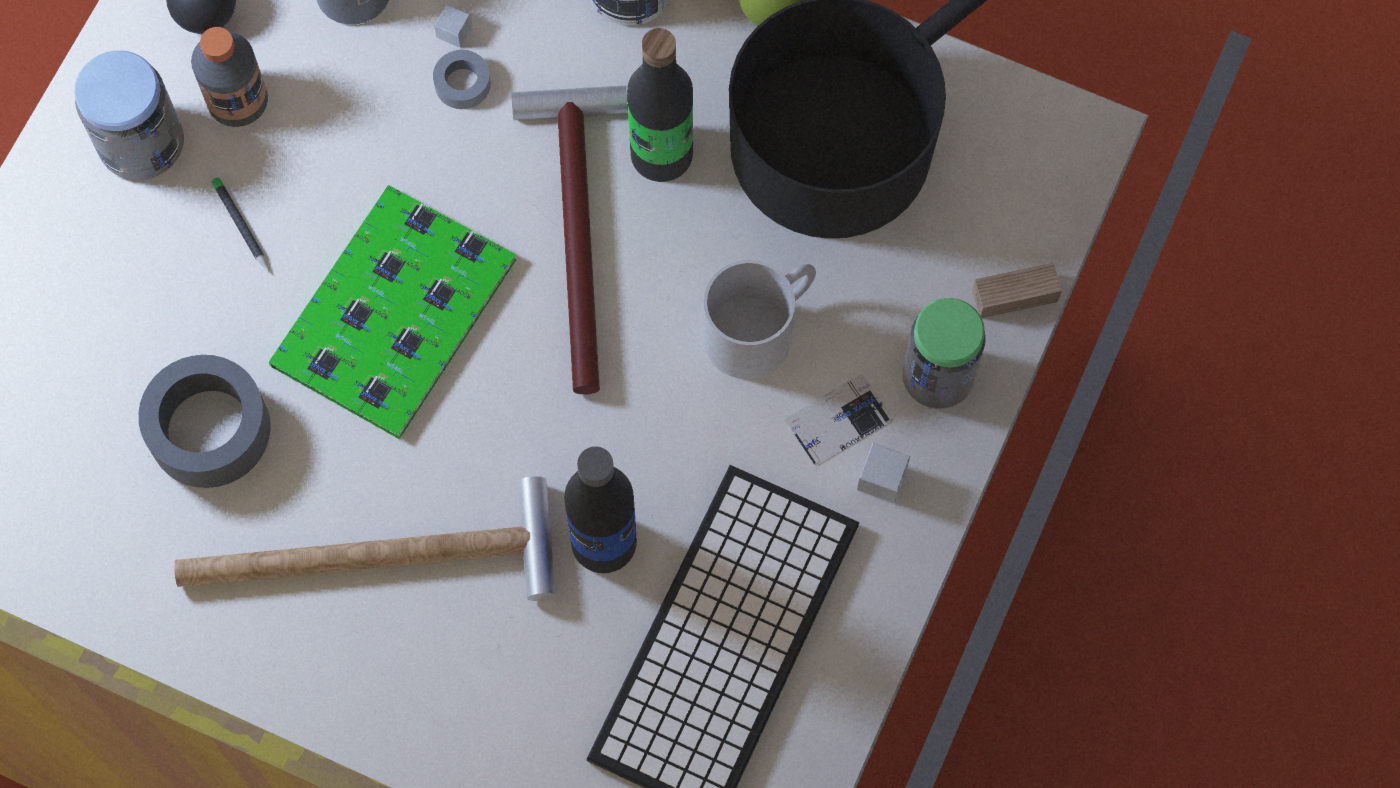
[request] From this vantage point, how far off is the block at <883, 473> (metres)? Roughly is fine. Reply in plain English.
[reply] Looks like 2.4 m.
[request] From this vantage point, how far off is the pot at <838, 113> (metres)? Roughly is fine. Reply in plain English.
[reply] Looks like 2.6 m.
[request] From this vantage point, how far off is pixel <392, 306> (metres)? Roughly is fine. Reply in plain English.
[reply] Looks like 2.5 m.
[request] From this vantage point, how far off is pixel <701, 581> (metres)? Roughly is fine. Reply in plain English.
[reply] Looks like 2.4 m.
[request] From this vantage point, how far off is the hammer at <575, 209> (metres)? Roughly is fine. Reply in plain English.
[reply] Looks like 2.5 m.
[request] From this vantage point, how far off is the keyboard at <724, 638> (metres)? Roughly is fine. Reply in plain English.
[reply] Looks like 2.4 m.
